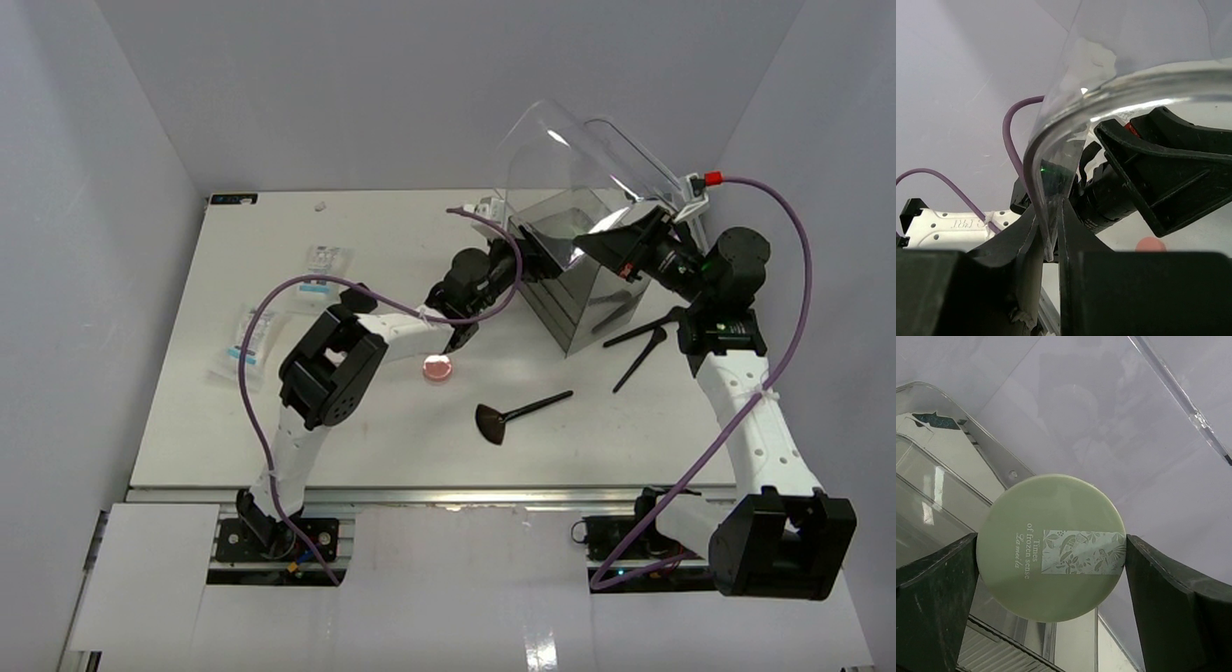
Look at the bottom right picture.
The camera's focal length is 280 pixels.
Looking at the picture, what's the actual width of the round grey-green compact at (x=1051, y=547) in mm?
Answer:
68 mm
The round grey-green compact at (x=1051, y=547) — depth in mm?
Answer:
129 mm
